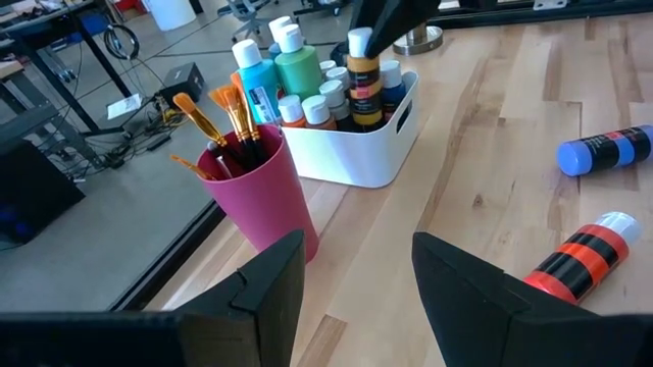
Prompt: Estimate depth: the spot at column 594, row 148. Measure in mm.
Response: 263 millimetres

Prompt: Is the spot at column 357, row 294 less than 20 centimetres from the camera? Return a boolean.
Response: False

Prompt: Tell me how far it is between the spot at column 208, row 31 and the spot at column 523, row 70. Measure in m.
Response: 4.152 metres

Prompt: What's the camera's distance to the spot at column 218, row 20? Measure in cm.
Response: 393.7 centimetres

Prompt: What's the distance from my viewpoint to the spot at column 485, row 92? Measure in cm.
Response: 38.2 centimetres

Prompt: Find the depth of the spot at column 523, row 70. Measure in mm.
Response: 385 millimetres

